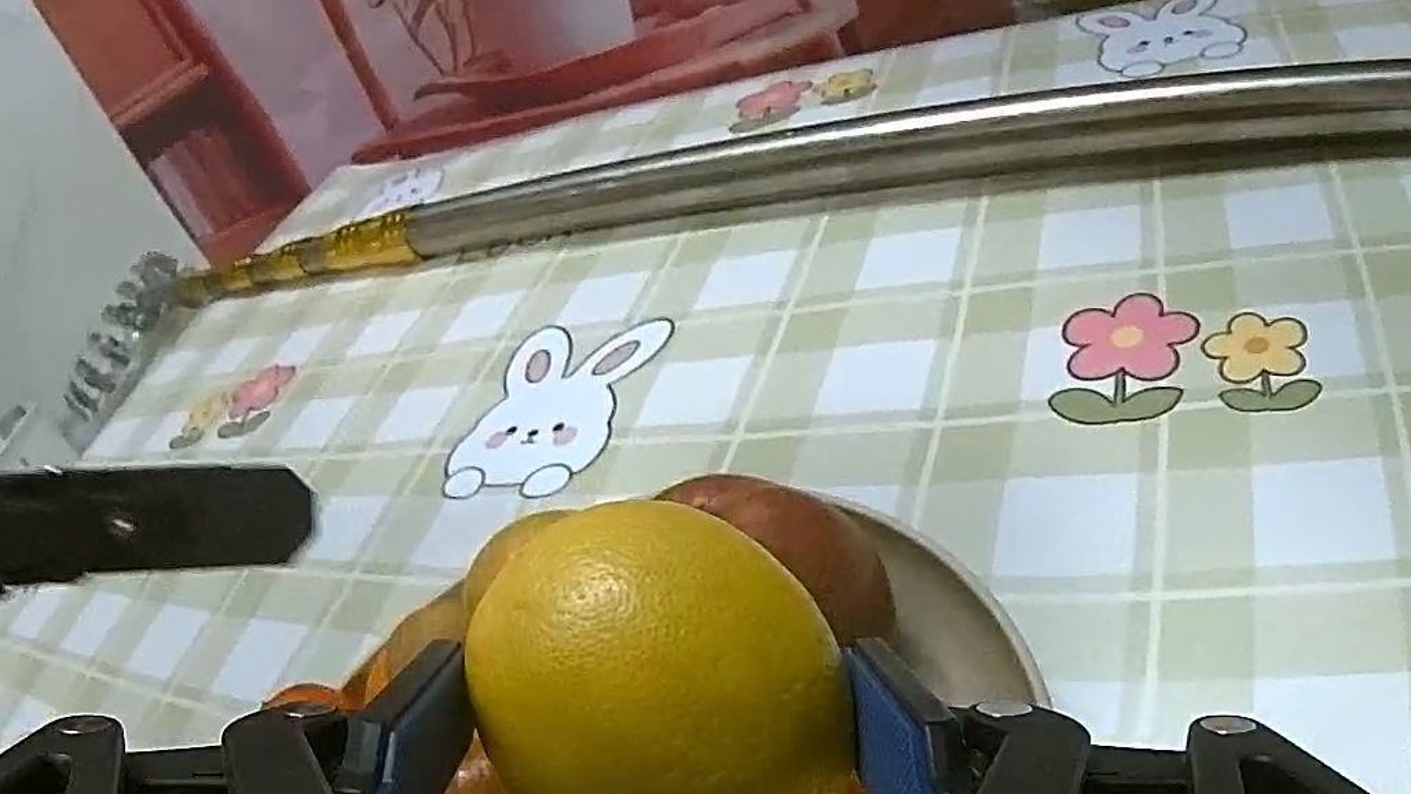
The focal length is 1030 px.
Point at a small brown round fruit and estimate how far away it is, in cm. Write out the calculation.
Location: (823, 548)
Edges: (716, 475), (894, 619)
Apparent size = sqrt((894 - 716)^2 + (619 - 475)^2) = 229 px
Physical size ≈ 4.9 cm
Depth = focal length * physical size / apparent size = 1030 * 4.9 / 229 = 22.0 cm
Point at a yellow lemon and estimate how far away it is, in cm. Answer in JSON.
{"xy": [653, 677], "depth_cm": 11.6}
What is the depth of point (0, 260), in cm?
129.6
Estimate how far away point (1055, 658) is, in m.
0.217
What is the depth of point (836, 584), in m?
0.199
